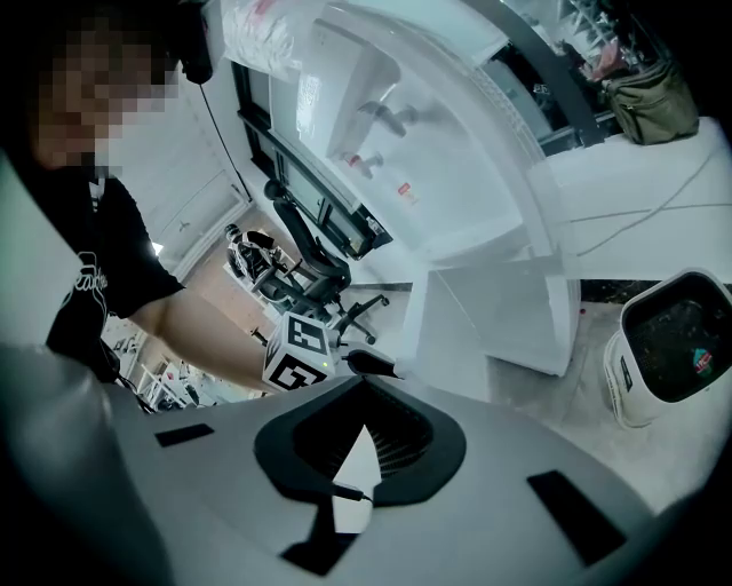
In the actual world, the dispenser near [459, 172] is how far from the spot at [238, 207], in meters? Just about 3.899 m.
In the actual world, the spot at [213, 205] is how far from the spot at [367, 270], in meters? Just about 3.207 m.
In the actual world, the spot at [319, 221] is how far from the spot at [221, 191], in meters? Just about 2.108 m.
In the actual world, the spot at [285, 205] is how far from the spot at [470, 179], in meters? Just about 1.077 m.
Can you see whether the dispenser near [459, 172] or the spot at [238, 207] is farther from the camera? The spot at [238, 207] lies farther out.
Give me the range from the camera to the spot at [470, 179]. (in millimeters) That's 193 mm.
